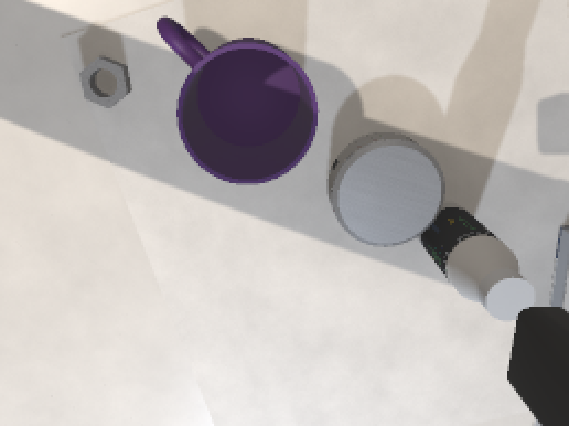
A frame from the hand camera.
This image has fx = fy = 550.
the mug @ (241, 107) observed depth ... 418 mm
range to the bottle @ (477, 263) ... 365 mm
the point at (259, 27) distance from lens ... 403 mm
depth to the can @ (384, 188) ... 414 mm
